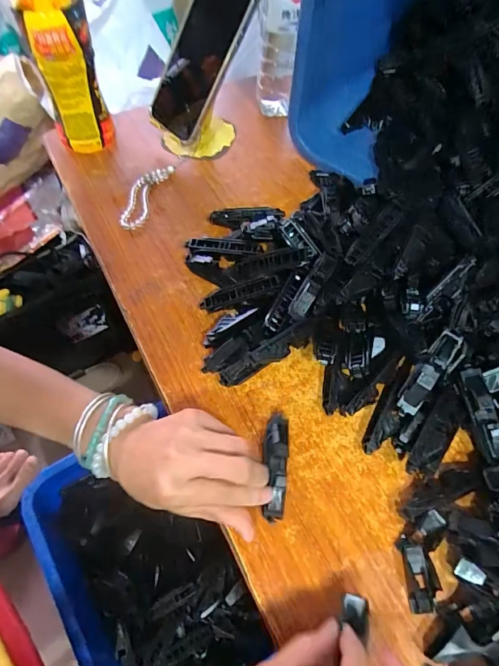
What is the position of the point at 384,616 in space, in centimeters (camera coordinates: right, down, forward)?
(9.1, 19.1, 26.9)

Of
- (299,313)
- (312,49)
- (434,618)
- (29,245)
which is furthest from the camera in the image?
(29,245)

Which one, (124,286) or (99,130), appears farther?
(99,130)

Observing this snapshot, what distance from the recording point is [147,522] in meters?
0.607

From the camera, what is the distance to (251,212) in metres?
0.438

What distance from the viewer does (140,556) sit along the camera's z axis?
582 millimetres

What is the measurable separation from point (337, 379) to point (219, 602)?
440mm

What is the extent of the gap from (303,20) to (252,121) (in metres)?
0.151

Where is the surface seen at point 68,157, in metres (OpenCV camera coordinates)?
(-0.230, -0.222, 0.495)

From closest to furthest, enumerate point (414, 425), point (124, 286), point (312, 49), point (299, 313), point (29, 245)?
point (414, 425), point (299, 313), point (124, 286), point (312, 49), point (29, 245)

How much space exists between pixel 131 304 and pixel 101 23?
0.732 meters

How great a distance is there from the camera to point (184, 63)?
1.845ft

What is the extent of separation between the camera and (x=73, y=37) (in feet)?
1.294

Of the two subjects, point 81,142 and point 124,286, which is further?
point 81,142

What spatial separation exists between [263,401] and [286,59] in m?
0.416

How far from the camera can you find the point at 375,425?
32.7cm

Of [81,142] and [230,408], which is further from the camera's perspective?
[81,142]

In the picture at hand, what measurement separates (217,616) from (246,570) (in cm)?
37.9

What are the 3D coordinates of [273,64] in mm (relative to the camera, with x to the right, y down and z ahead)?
(29, -335, 500)

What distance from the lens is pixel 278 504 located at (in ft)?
0.958

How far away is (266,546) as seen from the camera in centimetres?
28.6

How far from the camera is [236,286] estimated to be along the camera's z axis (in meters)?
0.379

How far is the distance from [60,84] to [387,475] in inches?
20.14
